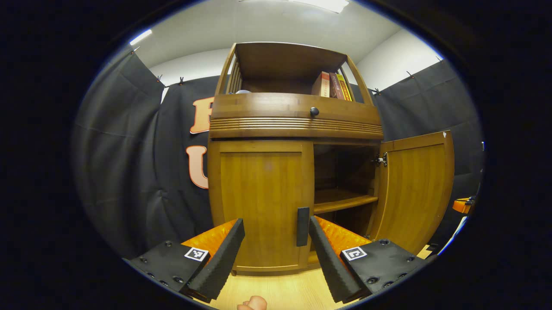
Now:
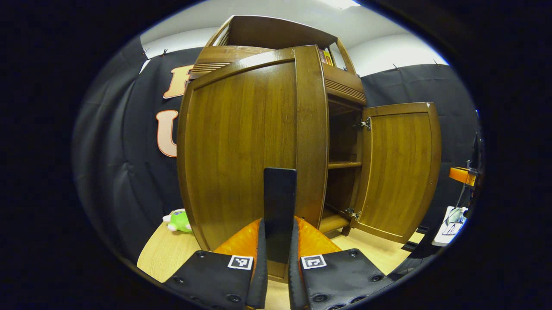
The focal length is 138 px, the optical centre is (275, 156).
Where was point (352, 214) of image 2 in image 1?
hidden
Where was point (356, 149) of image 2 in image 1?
[374, 184]
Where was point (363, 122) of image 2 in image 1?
[380, 158]
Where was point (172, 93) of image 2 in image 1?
[198, 128]
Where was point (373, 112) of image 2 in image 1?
[390, 146]
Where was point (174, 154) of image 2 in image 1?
[206, 186]
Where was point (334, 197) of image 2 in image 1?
[353, 227]
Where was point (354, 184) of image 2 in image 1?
[370, 217]
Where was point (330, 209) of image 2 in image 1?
hidden
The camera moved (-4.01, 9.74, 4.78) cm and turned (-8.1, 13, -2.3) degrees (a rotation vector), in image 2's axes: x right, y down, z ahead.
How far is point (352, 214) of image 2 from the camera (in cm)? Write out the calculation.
In image 1: hidden, so can't triangulate
Depth by eye ≈ 43.8 cm
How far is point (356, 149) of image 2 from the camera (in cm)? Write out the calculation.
In image 1: (374, 184)
Lens distortion: too large to triangulate
Depth by eye ≈ 45.7 cm
